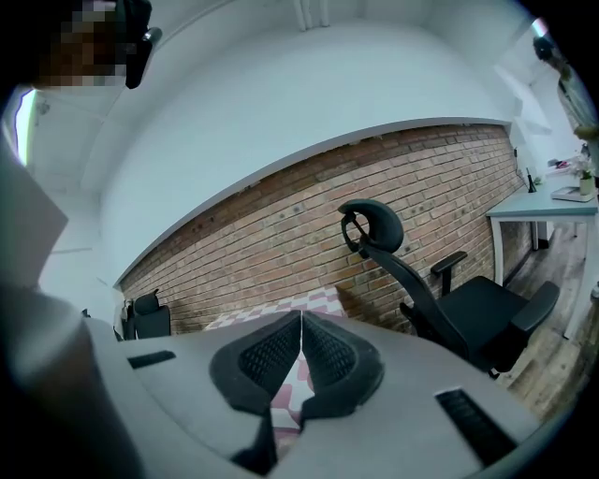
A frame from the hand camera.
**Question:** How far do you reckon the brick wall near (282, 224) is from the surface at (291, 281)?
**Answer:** 31.6 cm.

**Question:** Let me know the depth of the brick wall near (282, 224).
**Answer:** 76.3 cm.

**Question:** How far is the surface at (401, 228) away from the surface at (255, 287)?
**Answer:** 79.5 cm.

